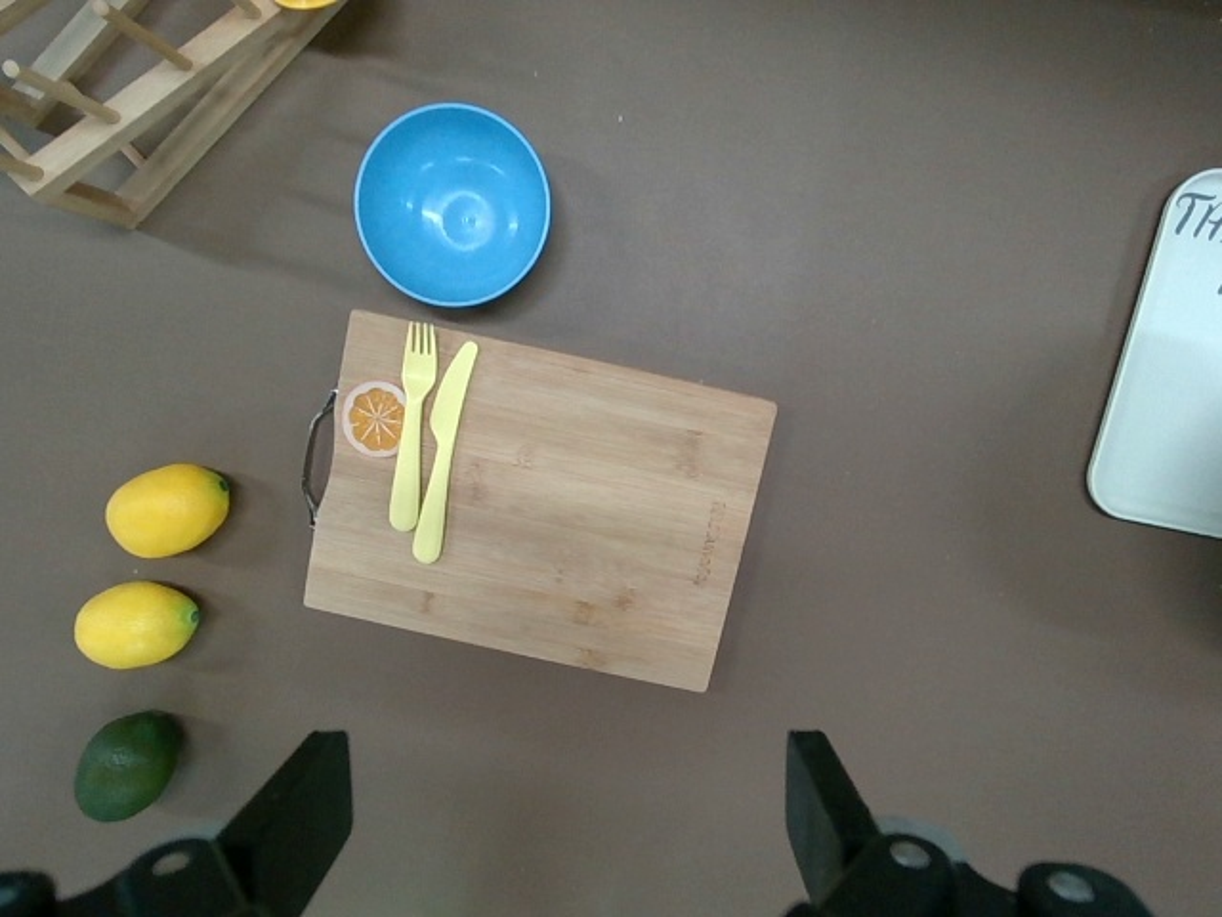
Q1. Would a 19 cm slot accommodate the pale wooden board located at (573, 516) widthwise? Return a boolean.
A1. false

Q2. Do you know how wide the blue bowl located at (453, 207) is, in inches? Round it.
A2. roughly 5 in

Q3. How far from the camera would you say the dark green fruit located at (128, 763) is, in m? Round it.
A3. roughly 0.56 m

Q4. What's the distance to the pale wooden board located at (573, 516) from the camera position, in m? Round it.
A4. roughly 0.57 m

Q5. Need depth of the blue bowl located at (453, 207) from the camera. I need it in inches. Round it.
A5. roughly 21 in

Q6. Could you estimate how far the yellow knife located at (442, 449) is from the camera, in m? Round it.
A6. roughly 0.56 m

